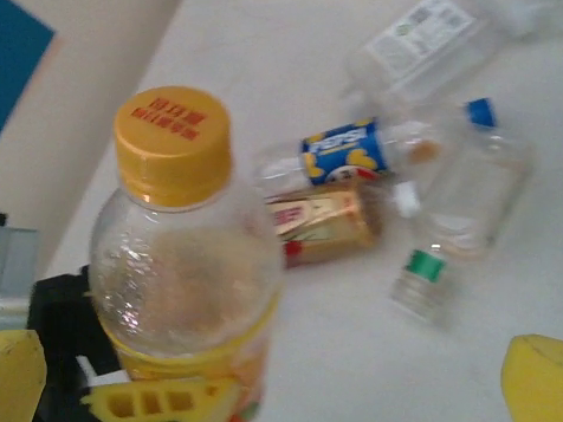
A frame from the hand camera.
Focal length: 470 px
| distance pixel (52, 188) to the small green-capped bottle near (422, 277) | 0.599 meters. |
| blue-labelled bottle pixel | (345, 153) |
